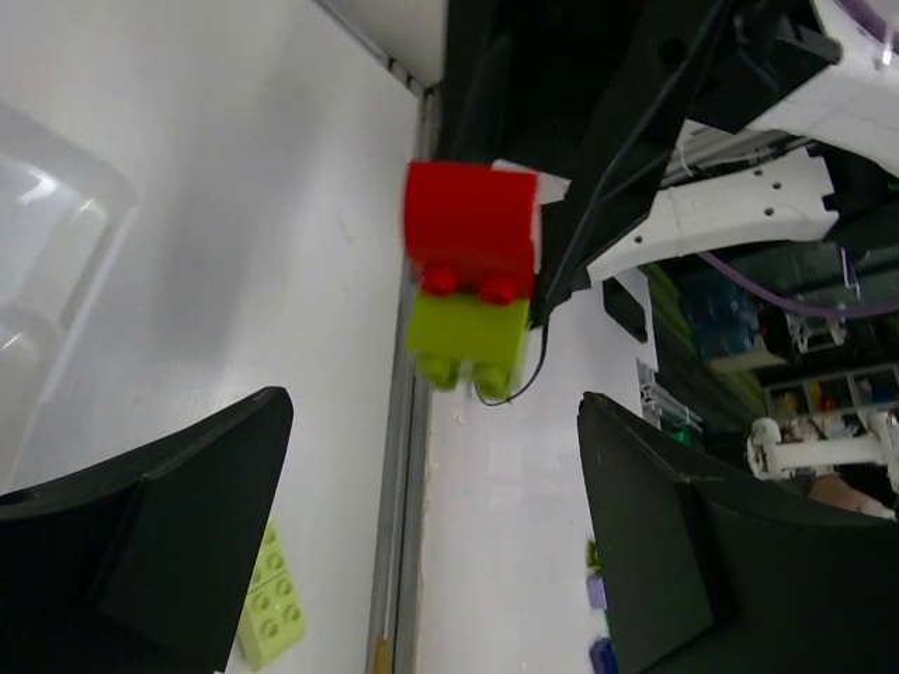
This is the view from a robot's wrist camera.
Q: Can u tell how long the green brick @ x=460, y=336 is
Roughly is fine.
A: 3 cm.
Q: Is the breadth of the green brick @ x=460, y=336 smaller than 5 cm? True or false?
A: True.
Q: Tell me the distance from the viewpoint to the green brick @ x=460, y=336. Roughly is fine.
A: 15 cm.
